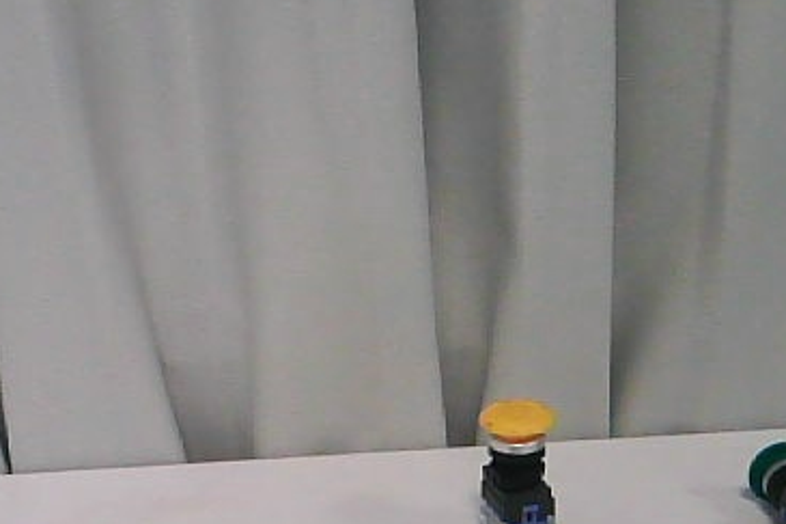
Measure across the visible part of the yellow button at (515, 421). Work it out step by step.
Real size ≈ 3.6 cm
Endpoints: (481, 421), (554, 421)
Size in pixels = 554 - 481 = 73 px
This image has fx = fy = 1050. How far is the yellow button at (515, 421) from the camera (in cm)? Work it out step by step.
Distance from the camera = focal length · real size / size in pixels = 1050 · 3.6 / 73 = 51.8 cm
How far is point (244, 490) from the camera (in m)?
0.641
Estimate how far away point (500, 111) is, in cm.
59.1
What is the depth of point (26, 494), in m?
0.653
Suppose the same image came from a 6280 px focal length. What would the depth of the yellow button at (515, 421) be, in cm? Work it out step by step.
Distance from the camera = focal length · real size / size in pixels = 6280 · 3.6 / 73 = 309.7 cm
